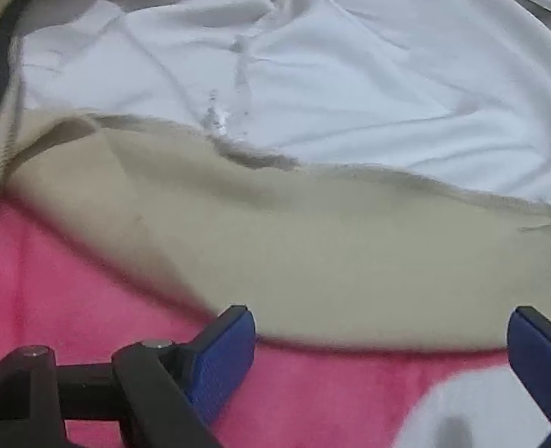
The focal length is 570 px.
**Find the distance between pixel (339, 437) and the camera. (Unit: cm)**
16.0 cm.

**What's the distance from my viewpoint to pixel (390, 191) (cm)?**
24.4 cm.

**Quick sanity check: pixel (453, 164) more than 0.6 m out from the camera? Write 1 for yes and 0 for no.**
0

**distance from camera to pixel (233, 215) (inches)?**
8.6 in.

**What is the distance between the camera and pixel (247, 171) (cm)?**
23.3 cm.

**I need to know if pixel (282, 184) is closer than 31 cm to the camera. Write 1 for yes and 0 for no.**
1

